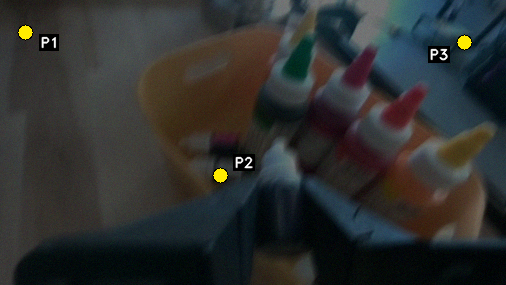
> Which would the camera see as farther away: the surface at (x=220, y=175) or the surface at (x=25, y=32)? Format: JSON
{"result": "surface at (x=25, y=32)"}
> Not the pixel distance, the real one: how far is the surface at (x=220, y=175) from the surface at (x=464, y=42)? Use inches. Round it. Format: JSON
{"result_in": 122}
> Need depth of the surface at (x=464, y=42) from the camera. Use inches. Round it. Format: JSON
{"result_in": 94}
